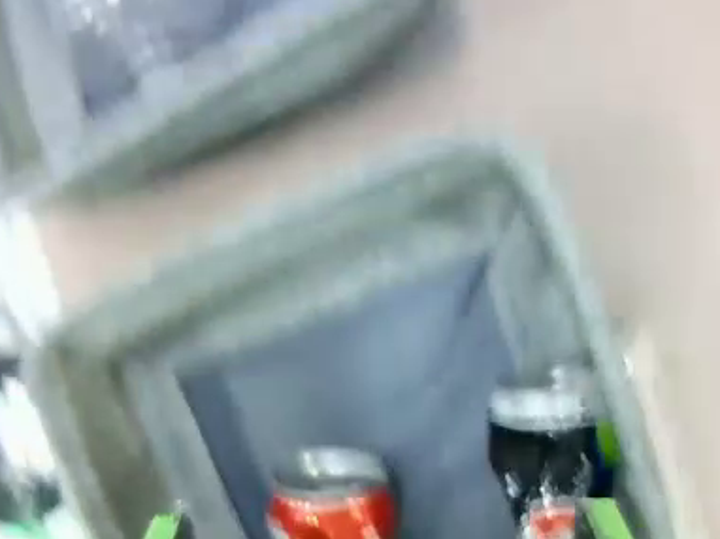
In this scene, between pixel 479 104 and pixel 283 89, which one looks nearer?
pixel 283 89

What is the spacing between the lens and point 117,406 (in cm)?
31.7

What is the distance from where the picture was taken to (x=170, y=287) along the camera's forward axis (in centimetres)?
25.6

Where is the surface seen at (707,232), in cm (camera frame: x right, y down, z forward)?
(15.9, -1.9, 28.7)

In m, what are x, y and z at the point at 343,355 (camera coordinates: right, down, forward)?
(-0.007, 0.039, 0.313)

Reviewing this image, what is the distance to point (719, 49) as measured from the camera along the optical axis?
281 millimetres

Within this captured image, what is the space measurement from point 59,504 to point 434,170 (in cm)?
43.3

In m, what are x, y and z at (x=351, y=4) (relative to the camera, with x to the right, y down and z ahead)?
(-0.003, -0.089, 0.218)

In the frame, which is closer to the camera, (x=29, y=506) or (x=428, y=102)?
(x=428, y=102)

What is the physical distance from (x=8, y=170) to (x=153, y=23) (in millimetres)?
101

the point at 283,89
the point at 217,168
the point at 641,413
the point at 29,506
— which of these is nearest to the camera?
the point at 641,413

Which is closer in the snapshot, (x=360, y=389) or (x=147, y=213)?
(x=360, y=389)

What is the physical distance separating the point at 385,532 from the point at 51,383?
0.515 ft

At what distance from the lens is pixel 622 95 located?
29.2 centimetres

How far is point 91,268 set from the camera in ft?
1.159

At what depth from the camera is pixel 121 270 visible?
34.9 cm

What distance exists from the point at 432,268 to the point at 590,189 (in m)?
0.081

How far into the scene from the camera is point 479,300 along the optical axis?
299mm

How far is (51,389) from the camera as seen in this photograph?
10.56 inches

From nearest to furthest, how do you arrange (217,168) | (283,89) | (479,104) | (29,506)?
(283,89) < (479,104) < (217,168) < (29,506)

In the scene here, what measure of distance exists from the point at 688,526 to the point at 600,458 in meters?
0.094

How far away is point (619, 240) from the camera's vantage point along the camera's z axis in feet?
0.970

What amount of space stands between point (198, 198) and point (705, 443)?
275 millimetres
